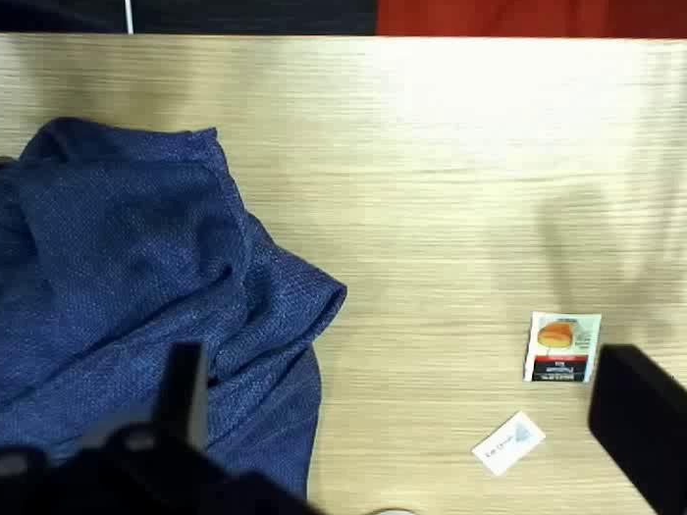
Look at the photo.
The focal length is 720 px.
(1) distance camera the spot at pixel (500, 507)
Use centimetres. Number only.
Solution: 68.2
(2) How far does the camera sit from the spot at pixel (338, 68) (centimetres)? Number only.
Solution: 54.8
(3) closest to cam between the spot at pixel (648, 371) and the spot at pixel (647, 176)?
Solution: spot at pixel (648, 371)
